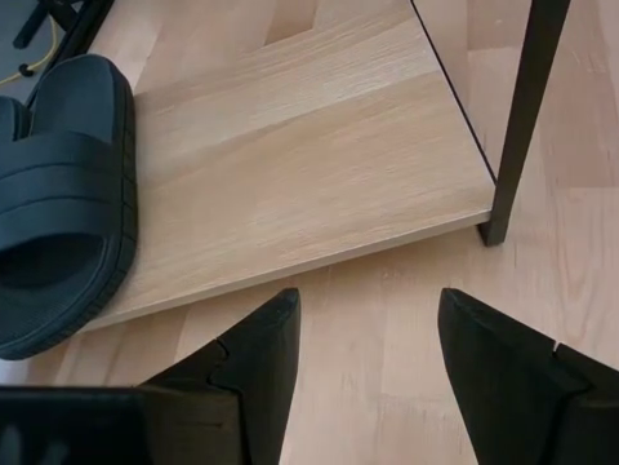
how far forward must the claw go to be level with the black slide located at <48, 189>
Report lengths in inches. The black slide located at <48, 189>: 5.7 inches.
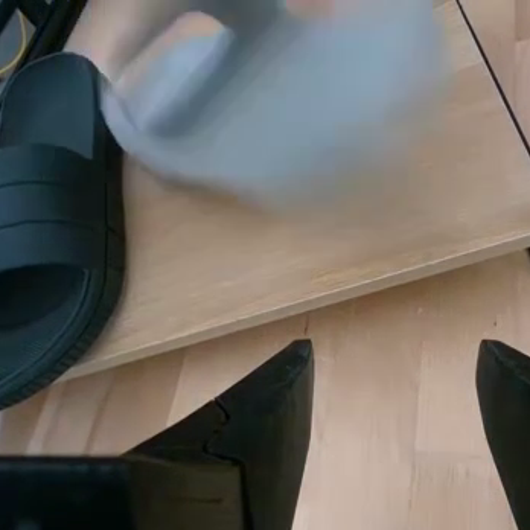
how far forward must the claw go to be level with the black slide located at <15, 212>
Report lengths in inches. The black slide located at <15, 212>: 5.7 inches.
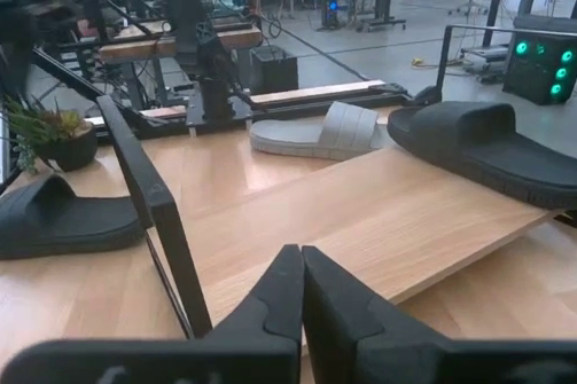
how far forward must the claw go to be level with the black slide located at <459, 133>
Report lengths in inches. The black slide located at <459, 133>: 11.4 inches.
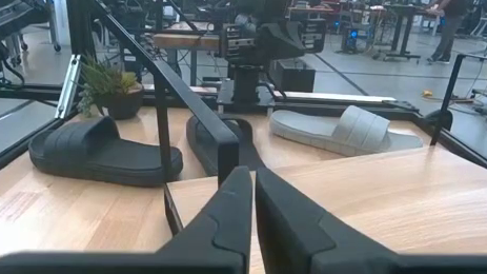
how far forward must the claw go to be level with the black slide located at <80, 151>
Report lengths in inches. The black slide located at <80, 151>: 12.6 inches.
